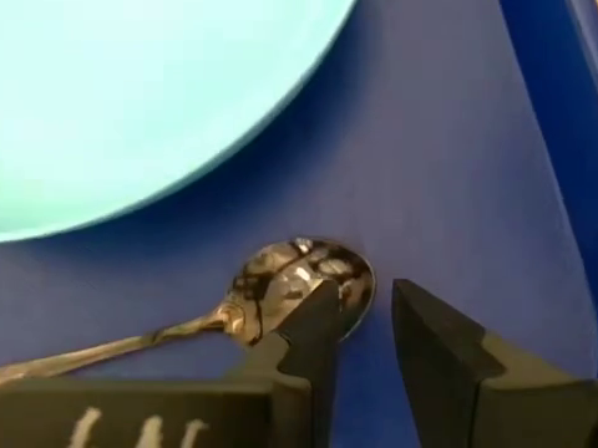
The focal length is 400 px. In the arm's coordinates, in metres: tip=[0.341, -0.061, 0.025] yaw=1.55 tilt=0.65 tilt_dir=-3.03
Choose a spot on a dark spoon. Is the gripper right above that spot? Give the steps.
Dark spoon: pixel (297, 276)
Spot straight below the gripper: (364, 302)
Offset right in the image ~ -0.021 m
Offset up in the image ~ 0.009 m
Image right, in the arm's axes = (cos(yaw), sin(yaw)) = (cos(1.55), sin(1.55)) = (0.021, 1.000)
Image up, in the arm's axes = (-sin(yaw), cos(yaw)) = (-1.000, 0.021)
Move = offset right * image right + offset up * image up = -0.021 * (0.021, 1.000) + 0.009 * (-1.000, 0.021) = (-0.009, -0.021) m
Goal = tip + move = (0.341, -0.061) + (-0.009, -0.021) = (0.332, -0.082) m
Distance to move = sqrt((-0.009)**2 + (-0.021)**2) = 0.023 m
Lined up (within 0.02 m)? 0.023 >= 0.02, so no
